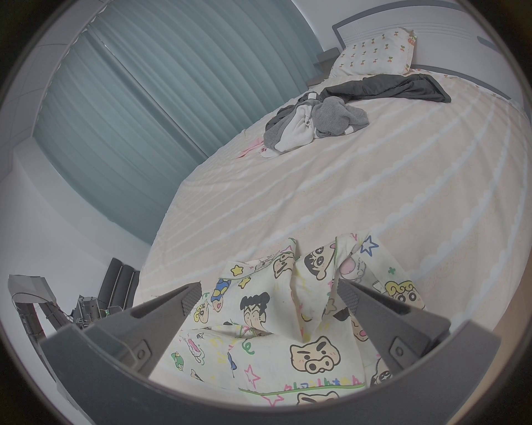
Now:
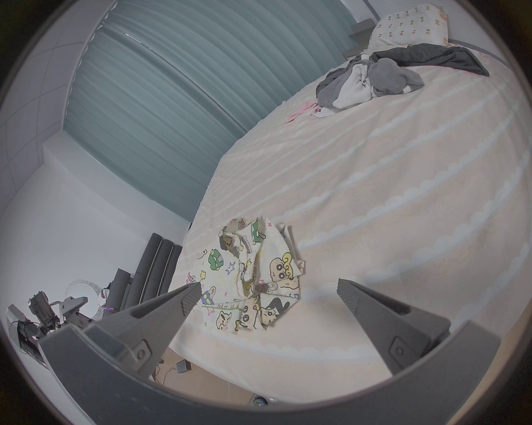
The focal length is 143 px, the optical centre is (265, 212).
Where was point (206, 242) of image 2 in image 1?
[158, 279]
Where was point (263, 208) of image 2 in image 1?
[203, 254]
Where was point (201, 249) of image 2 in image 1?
[154, 286]
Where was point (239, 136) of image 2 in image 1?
[200, 162]
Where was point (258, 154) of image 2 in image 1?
[209, 190]
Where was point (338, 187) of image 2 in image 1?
[261, 244]
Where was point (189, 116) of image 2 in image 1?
[151, 138]
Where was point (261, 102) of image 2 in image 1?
[222, 128]
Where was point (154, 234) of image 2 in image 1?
[114, 259]
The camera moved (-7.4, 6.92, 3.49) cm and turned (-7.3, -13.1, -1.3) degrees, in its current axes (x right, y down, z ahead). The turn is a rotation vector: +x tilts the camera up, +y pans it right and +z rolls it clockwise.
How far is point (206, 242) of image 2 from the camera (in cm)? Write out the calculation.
Same point in image 1: (158, 279)
Lens distortion: too large to triangulate
Depth ≈ 48.7 cm
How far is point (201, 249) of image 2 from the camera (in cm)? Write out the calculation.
Same point in image 1: (154, 286)
Lens distortion: too large to triangulate
Depth ≈ 48.3 cm
